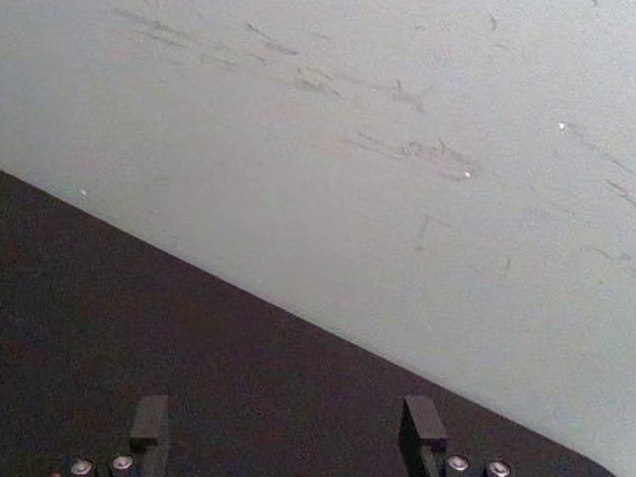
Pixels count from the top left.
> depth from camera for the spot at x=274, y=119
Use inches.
It's roughly 16.1 inches from the lens.
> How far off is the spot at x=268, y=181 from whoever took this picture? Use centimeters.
Estimated at 42.7 centimeters.
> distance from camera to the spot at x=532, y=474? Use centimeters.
Roughly 39.4 centimeters.
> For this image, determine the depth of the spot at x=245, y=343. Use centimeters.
I'd say 39.1 centimeters.
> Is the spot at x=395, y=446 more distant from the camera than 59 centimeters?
no
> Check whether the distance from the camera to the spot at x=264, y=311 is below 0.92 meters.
yes
